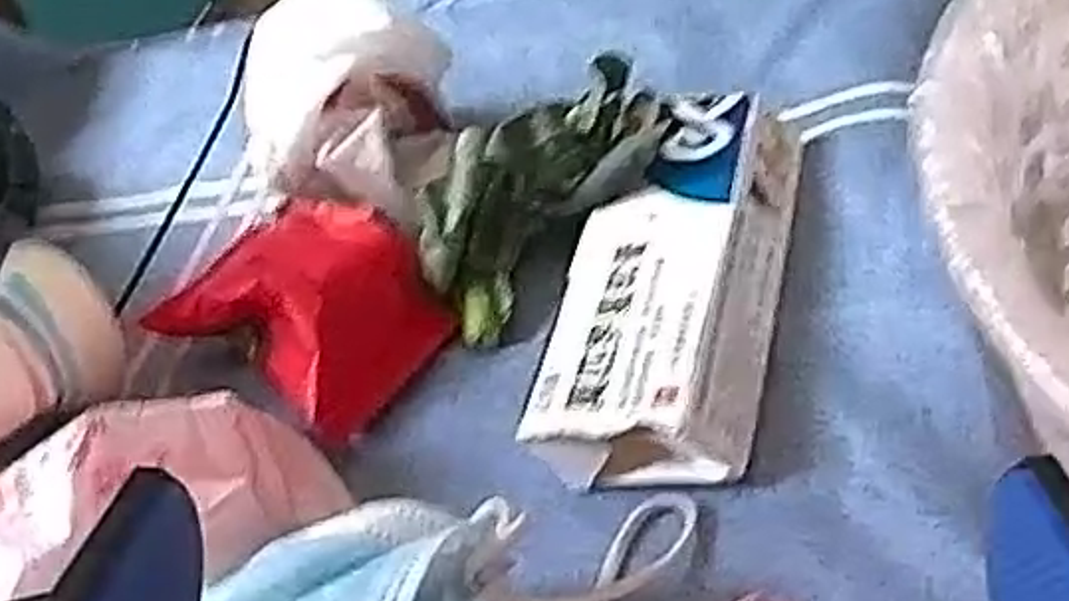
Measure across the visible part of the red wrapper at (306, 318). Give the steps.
True size: about 5.6 cm
Edge pixels: (257, 371), (396, 224)
Size in pixels = sqrt((396 - 257)^2 + (371 - 224)^2) = 202 px
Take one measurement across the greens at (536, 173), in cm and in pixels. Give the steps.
True size: about 8.5 cm
Edge pixels: (436, 289), (631, 64)
Size in pixels = sqrt((631 - 436)^2 + (289 - 64)^2) = 298 px
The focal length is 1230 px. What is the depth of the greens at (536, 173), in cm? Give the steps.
Distance = focal length * true size / size in pixels = 1230 * 8.5 / 298 = 35.1 cm
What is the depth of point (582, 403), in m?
0.272
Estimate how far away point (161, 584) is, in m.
0.104
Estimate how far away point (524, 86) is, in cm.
41.9
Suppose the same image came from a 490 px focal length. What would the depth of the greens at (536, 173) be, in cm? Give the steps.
Distance = focal length * true size / size in pixels = 490 * 8.5 / 298 = 14.0 cm
